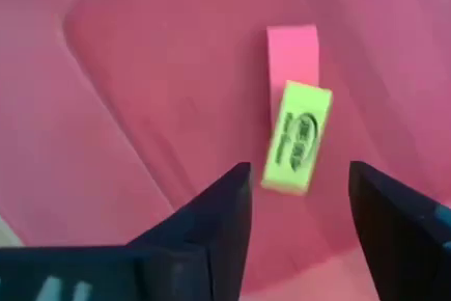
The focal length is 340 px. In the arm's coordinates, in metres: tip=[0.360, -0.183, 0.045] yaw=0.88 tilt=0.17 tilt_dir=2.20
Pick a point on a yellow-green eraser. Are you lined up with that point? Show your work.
Yellow-green eraser: pixel (298, 138)
Spot straight below the gripper: (293, 147)
Offset right in the image: about 0.002 m
Offset up in the image: about 0.004 m
Image right, in the arm's axes = (cos(yaw), sin(yaw)) = (cos(0.88), sin(0.88)) = (0.637, 0.771)
Image up, in the arm's axes = (-sin(yaw), cos(yaw)) = (-0.771, 0.637)
Move = offset right * image right + offset up * image up = 0.002 * (0.637, 0.771) + 0.004 * (-0.771, 0.637) = (-0.002, 0.004) m
New position = tip + move = (0.360, -0.183) + (-0.002, 0.004) = (0.358, -0.179) m
Length of the move = sqrt((-0.002)^2 + 0.004^2) = 0.004 m
Lined up (within 0.02 m)? 0.004 < 0.02, so yes
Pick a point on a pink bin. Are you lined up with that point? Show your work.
Pink bin: pixel (142, 86)
Spot straight below the gripper: (293, 147)
Offset right in the image: about -0.067 m
Offset up in the image: about 0.025 m
Image right, in the arm's axes = (cos(yaw), sin(yaw)) = (cos(0.88), sin(0.88)) = (0.637, 0.771)
Image up, in the arm's axes = (-sin(yaw), cos(yaw)) = (-0.771, 0.637)
Move = offset right * image right + offset up * image up = -0.067 * (0.637, 0.771) + 0.025 * (-0.771, 0.637) = (-0.062, -0.036) m
New position = tip + move = (0.360, -0.183) + (-0.062, -0.036) = (0.298, -0.219) m
Length of the move = sqrt((-0.062)^2 + (-0.036)^2) = 0.072 m
Lined up (within 0.02 m)? 0.072 >= 0.02, so no
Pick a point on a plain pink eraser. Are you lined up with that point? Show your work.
Plain pink eraser: pixel (292, 54)
Spot straight below the gripper: (293, 147)
Offset right in the image: about 0.001 m
Offset up in the image: about 0.038 m
Image right, in the arm's axes = (cos(yaw), sin(yaw)) = (cos(0.88), sin(0.88)) = (0.637, 0.771)
Image up, in the arm's axes = (-sin(yaw), cos(yaw)) = (-0.771, 0.637)
Move = offset right * image right + offset up * image up = 0.001 * (0.637, 0.771) + 0.038 * (-0.771, 0.637) = (-0.029, 0.025) m
New position = tip + move = (0.360, -0.183) + (-0.029, 0.025) = (0.331, -0.158) m
Length of the move = sqrt((-0.029)^2 + 0.025^2) = 0.038 m
Lined up (within 0.02 m)? 0.038 >= 0.02, so no
